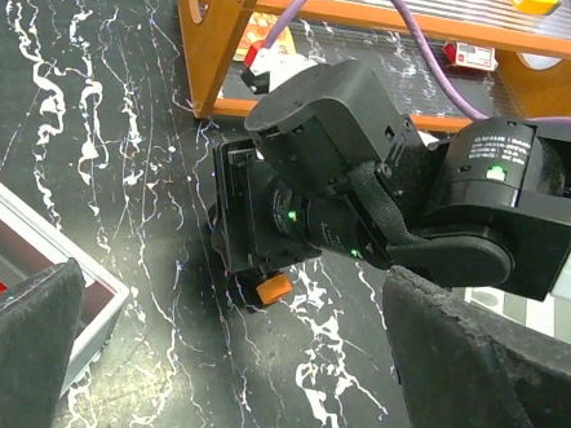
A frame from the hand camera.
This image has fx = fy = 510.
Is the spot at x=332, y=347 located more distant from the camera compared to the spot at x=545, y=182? Yes.
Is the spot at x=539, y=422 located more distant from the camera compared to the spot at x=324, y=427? No.
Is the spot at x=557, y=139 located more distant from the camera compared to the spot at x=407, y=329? Yes.
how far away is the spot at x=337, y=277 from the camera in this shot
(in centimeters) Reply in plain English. About 50.2 cm.
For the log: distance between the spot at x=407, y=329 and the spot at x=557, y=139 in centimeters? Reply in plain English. Just about 16.9 cm.
